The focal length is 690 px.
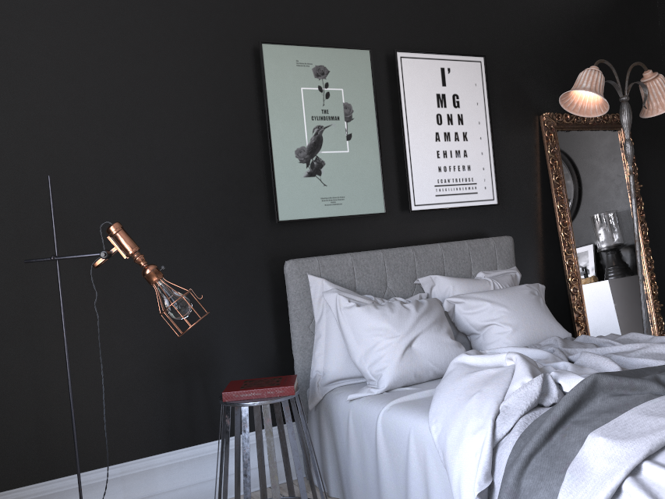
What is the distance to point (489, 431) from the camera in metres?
2.61

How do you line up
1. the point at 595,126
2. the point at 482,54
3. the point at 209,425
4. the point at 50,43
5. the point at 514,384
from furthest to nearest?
the point at 595,126
the point at 482,54
the point at 209,425
the point at 50,43
the point at 514,384

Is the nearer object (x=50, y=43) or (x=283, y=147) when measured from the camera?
(x=50, y=43)

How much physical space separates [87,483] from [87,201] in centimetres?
145

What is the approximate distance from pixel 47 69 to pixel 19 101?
23 centimetres

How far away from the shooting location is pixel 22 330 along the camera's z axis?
3428mm

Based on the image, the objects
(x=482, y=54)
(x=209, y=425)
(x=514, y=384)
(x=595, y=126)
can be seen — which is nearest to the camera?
(x=514, y=384)

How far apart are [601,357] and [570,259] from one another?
215 centimetres

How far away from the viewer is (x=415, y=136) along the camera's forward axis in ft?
15.1

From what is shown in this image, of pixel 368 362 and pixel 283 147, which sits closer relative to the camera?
pixel 368 362

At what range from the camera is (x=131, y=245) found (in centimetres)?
298

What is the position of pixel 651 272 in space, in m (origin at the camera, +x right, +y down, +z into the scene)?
(2.58, 0.19, 5.58)

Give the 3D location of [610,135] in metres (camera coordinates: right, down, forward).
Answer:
(2.24, -0.92, 5.57)

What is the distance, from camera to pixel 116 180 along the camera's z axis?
3.68 m

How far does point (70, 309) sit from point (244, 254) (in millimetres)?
998

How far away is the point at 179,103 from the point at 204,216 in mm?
645

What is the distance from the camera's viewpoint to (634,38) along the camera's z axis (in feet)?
19.1

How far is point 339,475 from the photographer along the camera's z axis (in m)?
3.69

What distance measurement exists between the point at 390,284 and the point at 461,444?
5.64 ft

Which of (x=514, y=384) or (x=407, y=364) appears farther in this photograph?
(x=407, y=364)

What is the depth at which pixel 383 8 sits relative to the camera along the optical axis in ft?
15.0

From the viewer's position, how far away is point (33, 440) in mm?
3438

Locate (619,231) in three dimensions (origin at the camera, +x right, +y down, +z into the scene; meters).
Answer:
(2.28, -0.15, 5.49)
